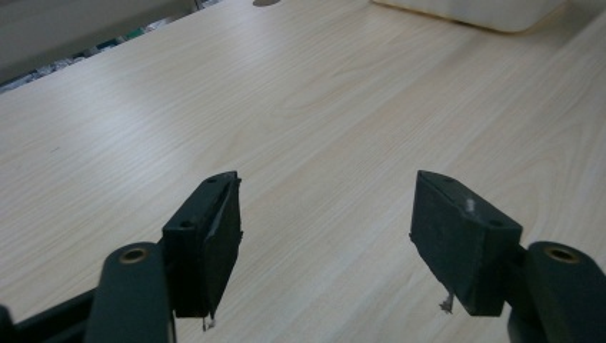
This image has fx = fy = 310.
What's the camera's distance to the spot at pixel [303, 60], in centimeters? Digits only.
34.7
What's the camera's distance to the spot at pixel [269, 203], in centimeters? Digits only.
21.4
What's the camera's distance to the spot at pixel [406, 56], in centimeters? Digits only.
32.2
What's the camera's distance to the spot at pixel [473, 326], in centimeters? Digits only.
14.3
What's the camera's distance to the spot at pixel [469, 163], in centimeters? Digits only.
21.1
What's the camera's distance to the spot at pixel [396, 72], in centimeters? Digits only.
30.3
